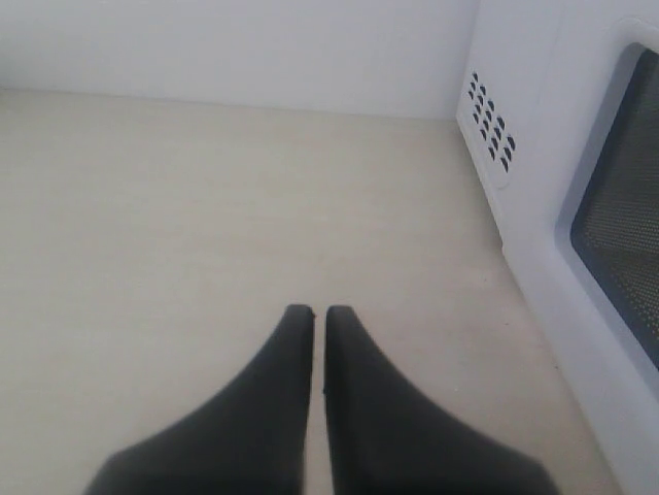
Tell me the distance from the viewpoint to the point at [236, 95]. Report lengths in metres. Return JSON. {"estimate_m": 0.652}
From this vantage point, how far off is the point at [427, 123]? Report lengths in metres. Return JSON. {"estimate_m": 0.644}
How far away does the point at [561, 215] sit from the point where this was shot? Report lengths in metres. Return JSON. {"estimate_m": 0.345}
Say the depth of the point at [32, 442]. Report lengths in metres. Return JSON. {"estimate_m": 0.275}
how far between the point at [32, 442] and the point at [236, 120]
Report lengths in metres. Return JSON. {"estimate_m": 0.439}
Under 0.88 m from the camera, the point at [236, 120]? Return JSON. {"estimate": true}
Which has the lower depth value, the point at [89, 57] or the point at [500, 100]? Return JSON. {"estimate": "point at [500, 100]"}
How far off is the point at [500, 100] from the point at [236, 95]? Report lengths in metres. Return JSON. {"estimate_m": 0.340}
